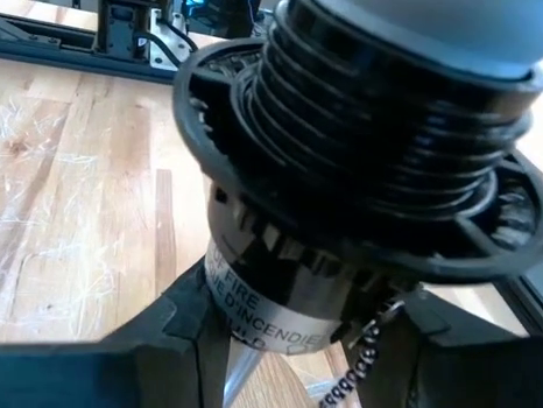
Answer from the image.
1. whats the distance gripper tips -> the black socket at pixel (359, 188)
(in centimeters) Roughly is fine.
6 centimeters
